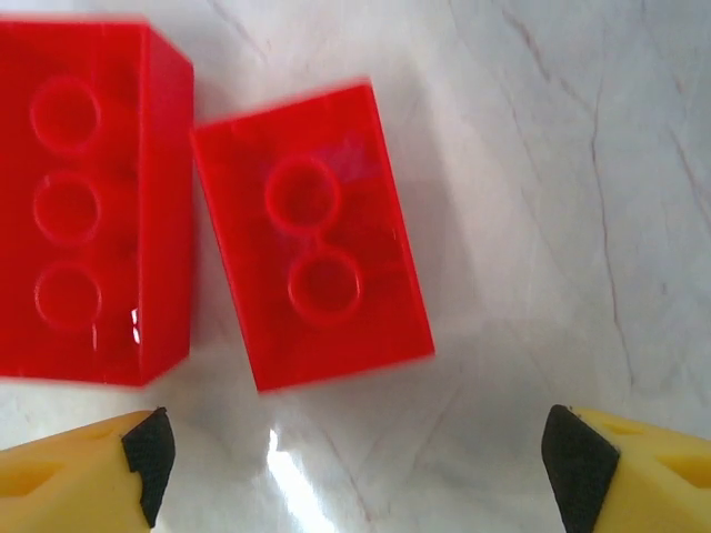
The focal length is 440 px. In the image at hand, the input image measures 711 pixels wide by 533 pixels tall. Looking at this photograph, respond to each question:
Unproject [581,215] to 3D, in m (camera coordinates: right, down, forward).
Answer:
(0.050, -0.011, 0.093)

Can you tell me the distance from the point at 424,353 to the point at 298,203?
0.109ft

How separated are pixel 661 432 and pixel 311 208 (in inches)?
2.86

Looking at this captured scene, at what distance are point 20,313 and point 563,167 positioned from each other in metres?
0.110

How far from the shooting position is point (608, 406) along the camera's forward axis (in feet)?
0.317

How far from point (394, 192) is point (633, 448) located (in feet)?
0.186

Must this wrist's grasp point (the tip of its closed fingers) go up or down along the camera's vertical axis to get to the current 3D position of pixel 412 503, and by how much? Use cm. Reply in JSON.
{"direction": "down", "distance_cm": 2.0}

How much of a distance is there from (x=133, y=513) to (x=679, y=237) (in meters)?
0.121

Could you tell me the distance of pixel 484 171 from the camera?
9.3 centimetres

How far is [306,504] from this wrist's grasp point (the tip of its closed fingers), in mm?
26

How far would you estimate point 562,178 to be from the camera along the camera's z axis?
0.092 meters

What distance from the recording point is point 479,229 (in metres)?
0.094

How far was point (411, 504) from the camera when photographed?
0.101 metres

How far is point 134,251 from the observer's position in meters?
0.079

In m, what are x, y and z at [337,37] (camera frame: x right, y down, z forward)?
(-0.003, -0.049, 0.092)

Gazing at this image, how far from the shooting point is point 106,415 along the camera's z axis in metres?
0.104

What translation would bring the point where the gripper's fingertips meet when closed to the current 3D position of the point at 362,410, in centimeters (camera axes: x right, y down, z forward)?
(0.1, -0.2, 0.7)

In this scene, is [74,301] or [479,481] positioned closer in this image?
[74,301]

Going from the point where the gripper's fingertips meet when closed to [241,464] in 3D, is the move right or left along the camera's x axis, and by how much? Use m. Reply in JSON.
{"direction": "left", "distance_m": 0.027}

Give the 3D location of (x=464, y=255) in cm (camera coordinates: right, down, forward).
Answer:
(2.5, -0.3, 9.5)

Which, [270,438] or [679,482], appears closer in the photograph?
[679,482]

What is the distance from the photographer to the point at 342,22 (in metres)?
0.092

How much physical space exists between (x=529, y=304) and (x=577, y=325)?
12mm

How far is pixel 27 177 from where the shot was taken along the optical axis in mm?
76

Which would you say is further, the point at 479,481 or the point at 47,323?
the point at 479,481
